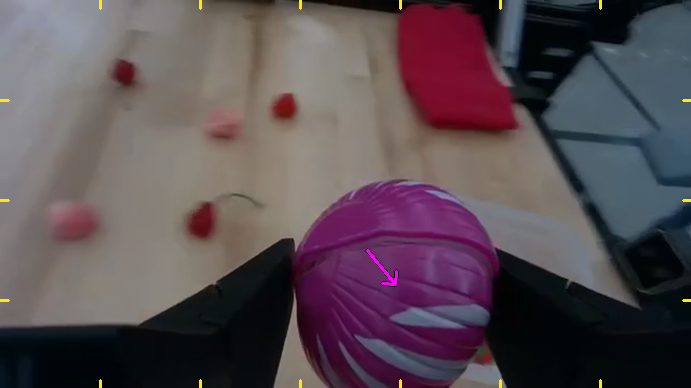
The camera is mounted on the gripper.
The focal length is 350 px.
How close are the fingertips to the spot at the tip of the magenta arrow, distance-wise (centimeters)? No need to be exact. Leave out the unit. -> 3
